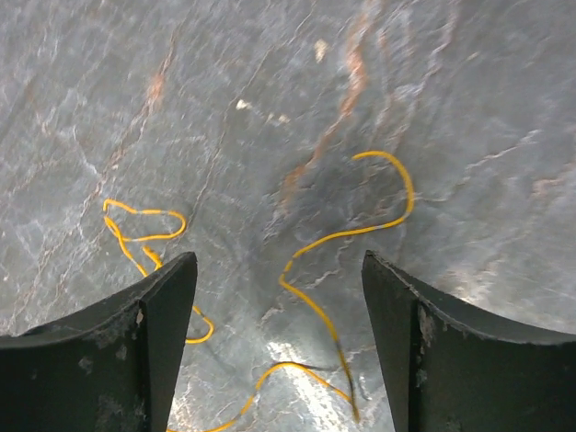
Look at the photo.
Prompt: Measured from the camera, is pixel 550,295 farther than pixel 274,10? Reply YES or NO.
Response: NO

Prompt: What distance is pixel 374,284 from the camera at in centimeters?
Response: 13.4 cm

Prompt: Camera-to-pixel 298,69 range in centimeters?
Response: 18.1 cm

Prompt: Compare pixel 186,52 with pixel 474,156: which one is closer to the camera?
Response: pixel 474,156

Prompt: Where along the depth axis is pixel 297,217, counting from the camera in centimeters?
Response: 17.6 cm

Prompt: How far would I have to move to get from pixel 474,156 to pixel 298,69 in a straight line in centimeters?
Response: 9.3 cm

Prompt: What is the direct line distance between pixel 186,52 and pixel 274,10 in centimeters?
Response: 5.4 cm

